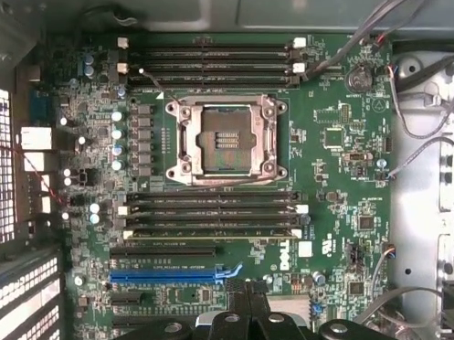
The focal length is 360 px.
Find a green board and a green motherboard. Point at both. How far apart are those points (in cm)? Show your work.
Green board: at (332, 129), depth ≈ 31.3 cm
Green motherboard: at (219, 170), depth ≈ 31.0 cm
Gap across the image ≈ 10.5 cm
Depth gap = 31.3 - 31.0 = 0.3 cm
Distance = √(gap across the image² + depth gap²) = √(10.5² + 0.3²) = 10.5 cm
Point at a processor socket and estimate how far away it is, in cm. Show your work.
Pixel: (227, 133)
Edge pixels: (178, 141), (276, 140)
Size in the image = √((276 - 178)² + (141 - 140)²) = 98 px
True size ≈ 8.4 cm
Depth = focal length · true size / size in the image = 360 · 8.4 / 98 = 30.9 cm
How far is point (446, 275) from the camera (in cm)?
33.5
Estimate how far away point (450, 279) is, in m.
0.328
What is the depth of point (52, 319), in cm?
29.4
